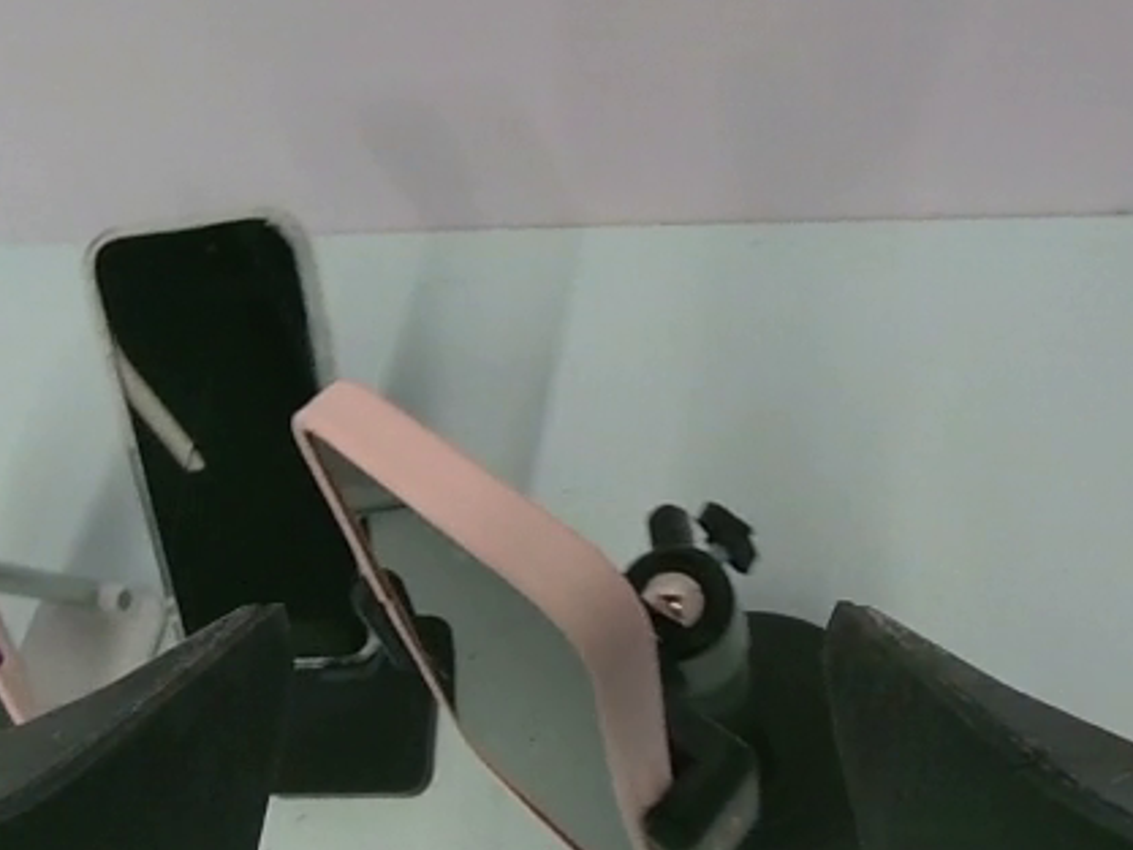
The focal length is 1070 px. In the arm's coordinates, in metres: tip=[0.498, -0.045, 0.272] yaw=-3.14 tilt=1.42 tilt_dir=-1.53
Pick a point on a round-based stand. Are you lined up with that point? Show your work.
Round-based stand: pixel (783, 797)
Going straight down, the gripper lands at: (555, 626)
Gap right in the picture ~ 0.025 m
Gap up in the picture ~ 0.036 m, after correcting for the viewing angle (in raw pixels, the point is below the landing spot)
Picture right, in the arm's axes = (cos(yaw), sin(yaw)) = (cos(-3.14), sin(-3.14)) = (-1.000, -0.002)
Picture up, in the arm's axes = (-sin(yaw), cos(yaw)) = (0.002, -1.000)
Move = gap right * picture right + gap up * picture up = 0.025 * (-1.000, -0.002) + 0.036 * (0.002, -1.000) = (-0.025, -0.036) m
Target = tip + move = (0.498, -0.045) + (-0.025, -0.036) = (0.473, -0.081) m
Length of the move = sqrt((-0.025)**2 + (-0.036)**2) = 0.044 m
Lined up (within 0.02 m)? 0.044 >= 0.02, so no
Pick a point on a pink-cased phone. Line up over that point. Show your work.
Pink-cased phone: pixel (498, 634)
Going straight down, the gripper lands at: (555, 626)
Gap right in the picture ~ -0.015 m
Gap up in the picture ~ 0.009 m
Picture right, in the arm's axes = (cos(yaw), sin(yaw)) = (cos(-3.14), sin(-3.14)) = (-1.000, -0.002)
Picture up, in the arm's axes = (-sin(yaw), cos(yaw)) = (0.002, -1.000)
Move = gap right * picture right + gap up * picture up = -0.015 * (-1.000, -0.002) + 0.009 * (0.002, -1.000) = (0.015, -0.009) m
Target = tip + move = (0.498, -0.045) + (0.015, -0.009) = (0.513, -0.054) m
Length of the move = sqrt(0.015**2 + (-0.009)**2) = 0.017 m
Lined up to begin with (within 0.02 m)? 0.017 < 0.02, so yes
